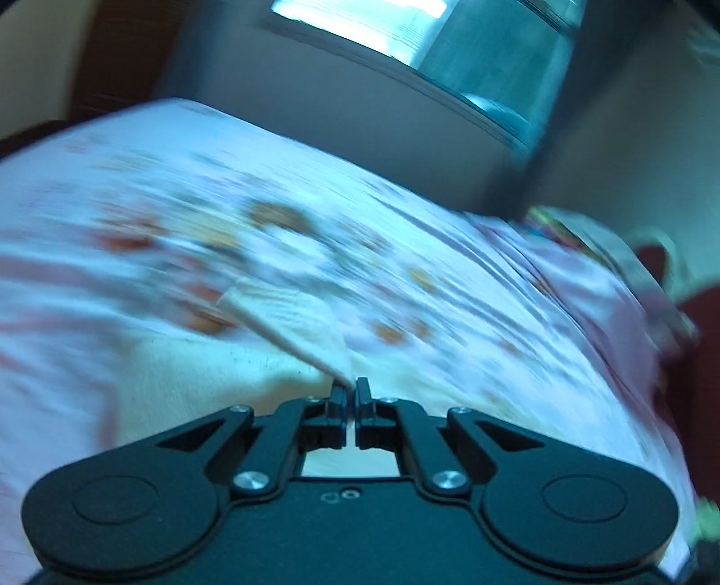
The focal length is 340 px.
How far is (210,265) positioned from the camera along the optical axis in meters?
0.370

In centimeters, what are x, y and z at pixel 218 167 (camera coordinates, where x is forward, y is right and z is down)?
(60.5, -27.1, -28.1)

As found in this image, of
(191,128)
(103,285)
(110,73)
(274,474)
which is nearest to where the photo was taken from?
(274,474)

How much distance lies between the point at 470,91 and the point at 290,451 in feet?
7.159

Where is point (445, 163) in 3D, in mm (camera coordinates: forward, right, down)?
(1680, 518, -781)

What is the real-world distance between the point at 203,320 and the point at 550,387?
1.827ft

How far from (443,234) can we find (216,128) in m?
0.686

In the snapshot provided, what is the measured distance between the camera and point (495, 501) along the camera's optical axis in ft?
0.168

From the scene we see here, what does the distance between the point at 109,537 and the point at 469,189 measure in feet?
6.562

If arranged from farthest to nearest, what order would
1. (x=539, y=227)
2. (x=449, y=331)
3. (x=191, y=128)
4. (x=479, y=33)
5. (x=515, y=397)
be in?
(x=479, y=33) → (x=539, y=227) → (x=191, y=128) → (x=449, y=331) → (x=515, y=397)

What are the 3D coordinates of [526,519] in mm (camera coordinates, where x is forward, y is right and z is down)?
(45, 31, 38)

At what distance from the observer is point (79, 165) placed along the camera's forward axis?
0.386 m

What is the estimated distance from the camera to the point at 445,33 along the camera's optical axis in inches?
56.34

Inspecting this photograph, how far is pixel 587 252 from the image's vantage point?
0.867 metres

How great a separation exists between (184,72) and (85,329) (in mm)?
1651

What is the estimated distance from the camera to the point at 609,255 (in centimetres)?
84.4

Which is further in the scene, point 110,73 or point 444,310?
point 110,73

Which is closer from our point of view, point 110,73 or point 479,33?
point 110,73

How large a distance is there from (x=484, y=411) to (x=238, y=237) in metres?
0.403

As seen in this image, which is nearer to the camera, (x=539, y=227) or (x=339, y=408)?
(x=339, y=408)

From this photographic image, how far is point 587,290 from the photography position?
0.755 m

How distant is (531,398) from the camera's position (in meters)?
0.456

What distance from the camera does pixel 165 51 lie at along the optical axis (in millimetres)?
1174
